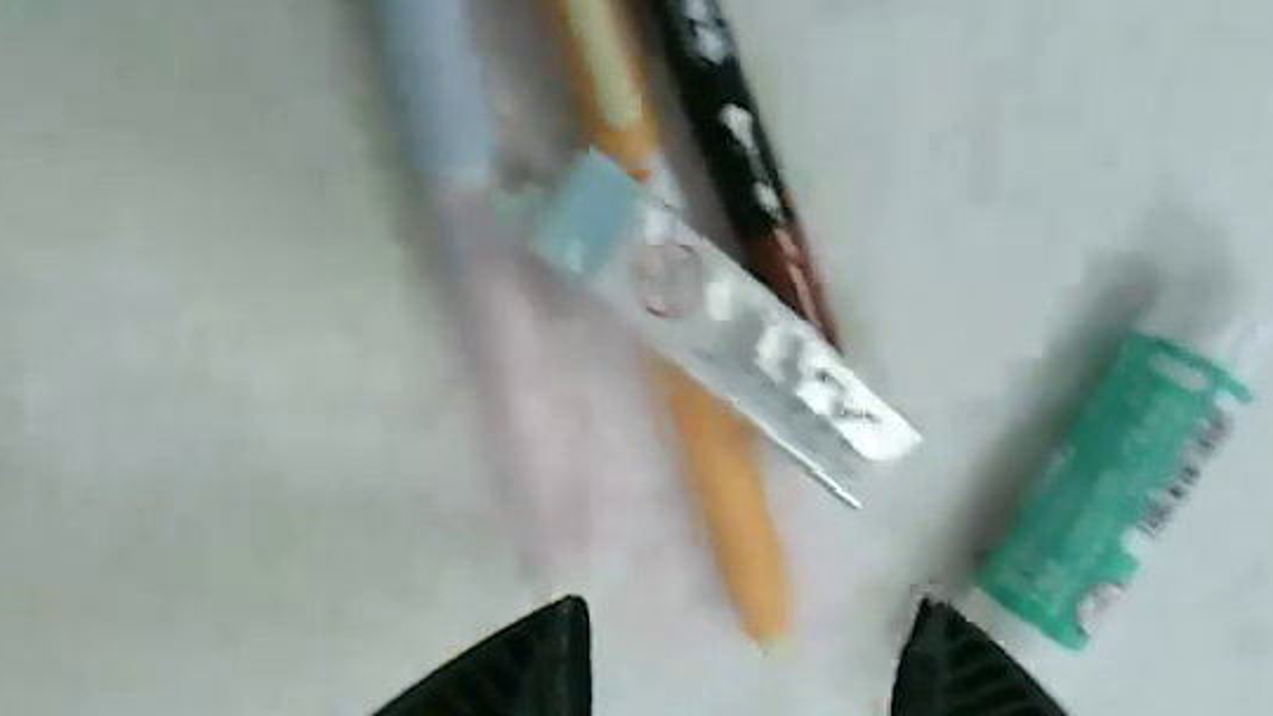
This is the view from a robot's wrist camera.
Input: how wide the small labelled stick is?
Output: approx. 1.6 cm
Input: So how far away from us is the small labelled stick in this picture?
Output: approx. 14.8 cm
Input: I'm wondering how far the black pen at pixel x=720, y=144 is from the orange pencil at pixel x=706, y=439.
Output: approx. 4.5 cm
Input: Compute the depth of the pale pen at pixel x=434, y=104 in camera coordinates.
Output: approx. 15.2 cm
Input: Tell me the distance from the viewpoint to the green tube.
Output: approx. 16.5 cm
